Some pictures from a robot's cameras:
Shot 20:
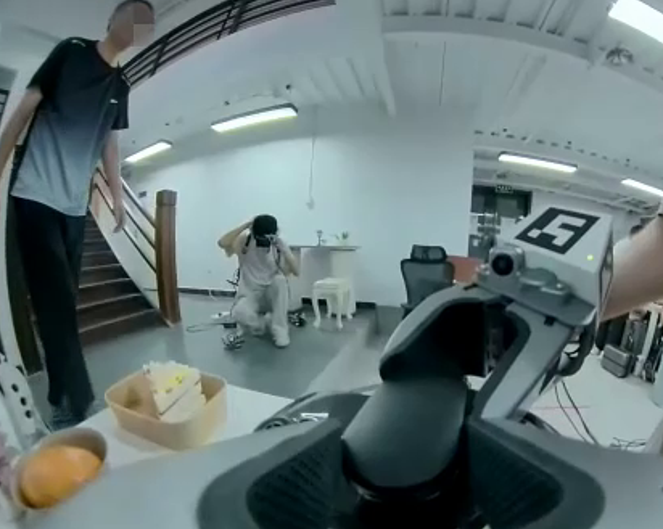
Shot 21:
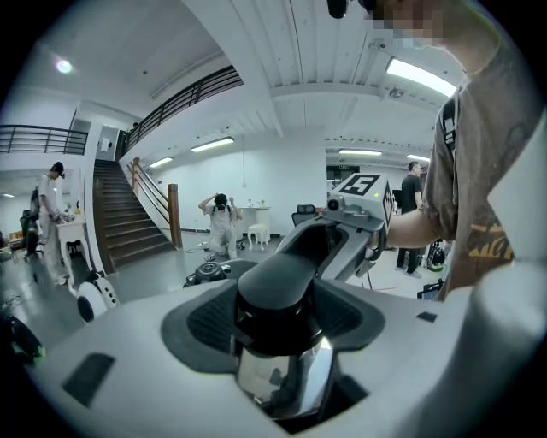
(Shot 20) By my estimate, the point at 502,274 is fifteen centimetres from the camera.
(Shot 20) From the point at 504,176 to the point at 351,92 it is three hundred nine centimetres.
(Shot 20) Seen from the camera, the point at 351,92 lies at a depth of two hundred sixty-six centimetres.
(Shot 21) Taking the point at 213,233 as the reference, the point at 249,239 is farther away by thirty-six centimetres.
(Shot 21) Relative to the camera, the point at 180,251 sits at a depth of two hundred seven centimetres.
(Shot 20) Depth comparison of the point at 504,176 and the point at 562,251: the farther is the point at 504,176.
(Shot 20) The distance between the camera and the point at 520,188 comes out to three hundred ninety centimetres.
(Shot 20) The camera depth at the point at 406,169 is two hundred seventy-two centimetres.
